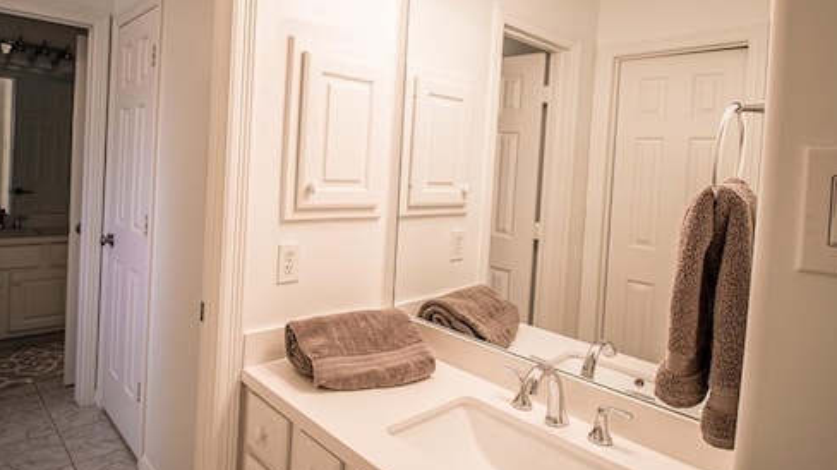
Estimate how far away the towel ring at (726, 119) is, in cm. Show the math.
Edge pixels: (750, 102), (716, 194)
Actual size ≈ 19.5 cm
Size in the image = √((750 − 716)² + (194 − 102)²) = 98 px
Focal length ≈ 510 px
Depth = focal length × actual size / size in the image = 510 × 19.5 / 98 = 101.5 cm
